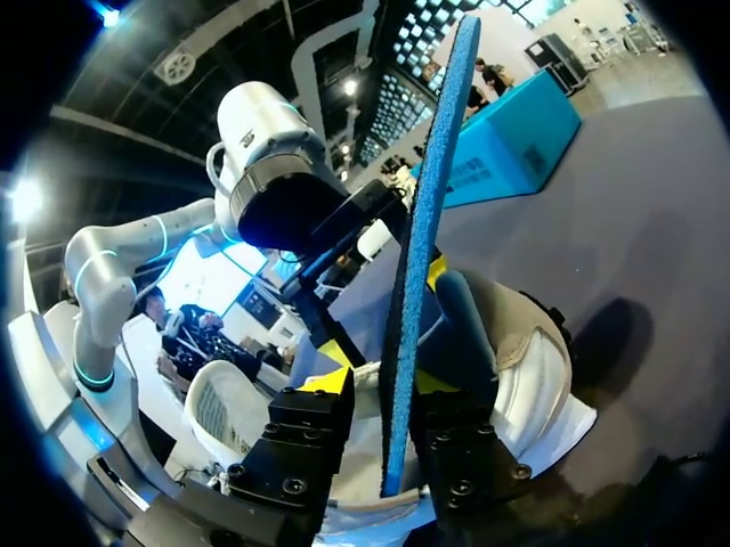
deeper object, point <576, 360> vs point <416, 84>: Point <416, 84>
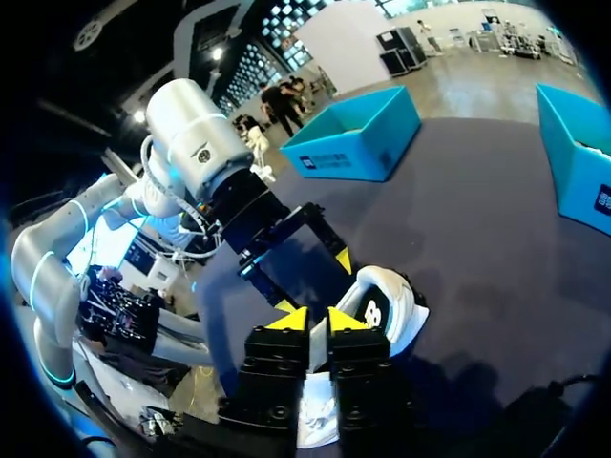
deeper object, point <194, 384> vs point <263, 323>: Point <194, 384>
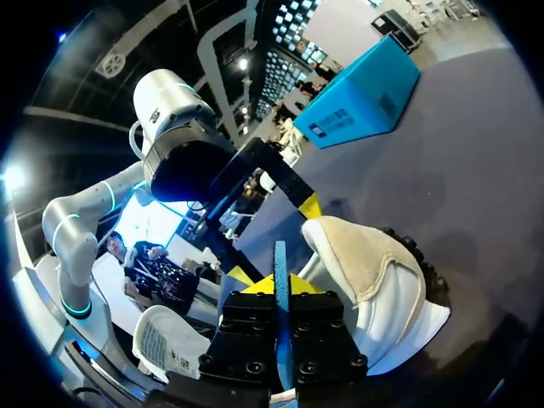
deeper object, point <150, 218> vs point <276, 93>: Point <276, 93>
